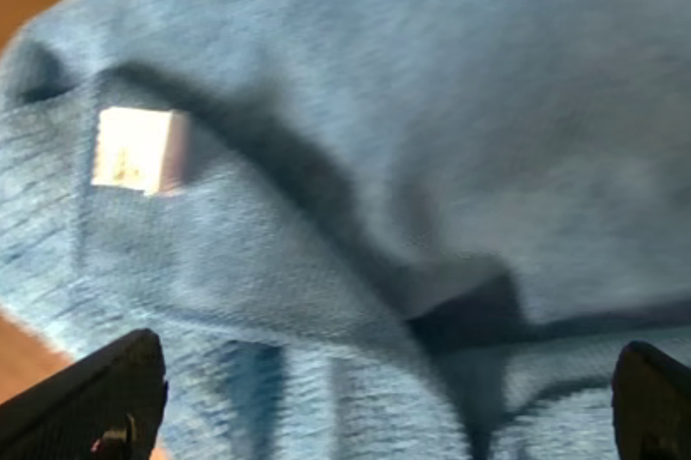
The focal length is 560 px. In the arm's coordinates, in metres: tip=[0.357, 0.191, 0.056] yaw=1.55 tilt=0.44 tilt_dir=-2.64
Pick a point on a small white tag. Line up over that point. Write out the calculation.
Small white tag: pixel (142, 135)
Where the gripper would land: (438, 293)
Offset right in the image: about -0.076 m
Offset up in the image: about 0.043 m
Image right, in the arm's axes = (cos(yaw), sin(yaw)) = (cos(1.55), sin(1.55)) = (0.021, 1.000)
Image up, in the arm's axes = (-sin(yaw), cos(yaw)) = (-1.000, 0.021)
Move = offset right * image right + offset up * image up = -0.076 * (0.021, 1.000) + 0.043 * (-1.000, 0.021) = (-0.045, -0.075) m
Goal = tip + move = (0.357, 0.191) + (-0.045, -0.075) = (0.312, 0.116) m
Length of the move = sqrt((-0.045)^2 + (-0.075)^2) = 0.087 m
Lined up before moving (within 0.02 m)? 0.087 >= 0.02, so no
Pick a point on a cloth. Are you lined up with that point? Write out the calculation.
Cloth: pixel (560, 141)
Where the gripper would land: (438, 293)
Offset right in the image: about 0.031 m
Offset up in the image: about 0.043 m
Image right, in the arm's axes = (cos(yaw), sin(yaw)) = (cos(1.55), sin(1.55)) = (0.021, 1.000)
Image up, in the arm's axes = (-sin(yaw), cos(yaw)) = (-1.000, 0.021)
Move = offset right * image right + offset up * image up = 0.031 * (0.021, 1.000) + 0.043 * (-1.000, 0.021) = (-0.042, 0.032) m
Goal = tip + move = (0.357, 0.191) + (-0.042, 0.032) = (0.315, 0.223) m
Length of the move = sqrt((-0.042)^2 + 0.032^2) = 0.053 m
Lined up (within 0.02 m)? 0.053 >= 0.02, so no
